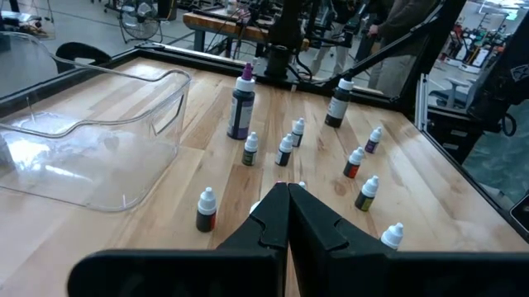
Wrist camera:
Input: From the camera's view, which way, left or right, would the gripper need to slide to meet the white cap seen at (208, 199)?
Output: Left.
Input: Comparing closeness to the camera, which of these claims is accurate: the white cap seen at (208, 199) is nearer or the purple bottle seen at (243, 98) is nearer?
Output: The white cap is nearer.
Input: Consider two claims. First: the purple bottle seen at (243, 98) is farther from the lens than the white cap seen at (208, 199). Second: the white cap seen at (208, 199) is farther from the lens than the purple bottle seen at (243, 98). Which one is wrong, the second claim or the first claim?
Output: The second claim.
Input: Rotating the picture 90 degrees counterclockwise, which would sit farther left, the purple bottle seen at (243, 98) or the white cap seen at (208, 199)?
Output: The purple bottle.
